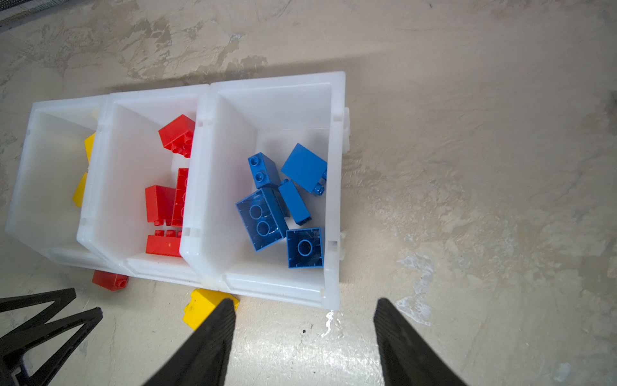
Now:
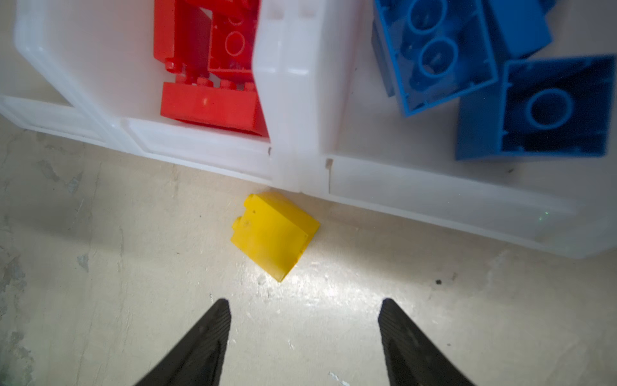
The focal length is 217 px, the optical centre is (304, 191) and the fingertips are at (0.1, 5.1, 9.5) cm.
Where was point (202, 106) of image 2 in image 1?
[168, 247]
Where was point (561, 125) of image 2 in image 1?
[311, 254]
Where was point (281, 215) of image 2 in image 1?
[210, 302]
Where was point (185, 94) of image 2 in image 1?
[159, 241]
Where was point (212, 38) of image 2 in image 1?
[174, 210]
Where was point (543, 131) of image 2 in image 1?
[304, 257]
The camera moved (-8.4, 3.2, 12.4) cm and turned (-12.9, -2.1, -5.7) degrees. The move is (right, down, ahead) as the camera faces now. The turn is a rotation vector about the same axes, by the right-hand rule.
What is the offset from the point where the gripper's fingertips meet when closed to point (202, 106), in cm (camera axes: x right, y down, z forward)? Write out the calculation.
Same point in image 1: (168, 247)
Lens distortion: small, but non-square pixels can throw off triangulation
Depth by eye ≈ 12.5 cm
Right of the camera ≈ -5.9 cm
Down from the camera ≈ -4.6 cm
From the fingertips = (right, down, depth) - fingertips = (-5.9, -4.6, 12.5) - (0.1, 5.1, 9.5) = (-6.0, -9.7, 3.0) cm
If I closed now, would that point be between the fingertips? no
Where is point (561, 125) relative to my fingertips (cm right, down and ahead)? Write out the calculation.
Same point in image 1: (311, 254)
Lens distortion: small
Without the rotation = (311, 254) rotated by (12.9, 2.1, 5.7) degrees = (315, 204)
Parallax in x = 315 - 561 = -246 px
Pixels from centre = 315 - 304 = 11 px
Depth = (focal length * move right - pixels from centre * move ahead) / parallax = (217 * (-8.4) - 11 * 12.4) / (-246) = (-1822.8 - 136.4) / (-246) = -1959.2 / (-246) = 8.0 cm
Right of the camera = (x - centre x) * depth / focal length = (561 - 304) * 8.0 / 217 = 9.5 cm
Down from the camera = (y - centre y) * depth / focal length = (125 - 191) * 8.0 / 217 = -2.4 cm
From the fingertips = (right, down, depth) - fingertips = (9.5, -2.4, 8.0) - (0.1, 5.1, 9.5) = (9.4, -7.5, -1.5) cm
If I closed now, would that point be between the fingertips? no
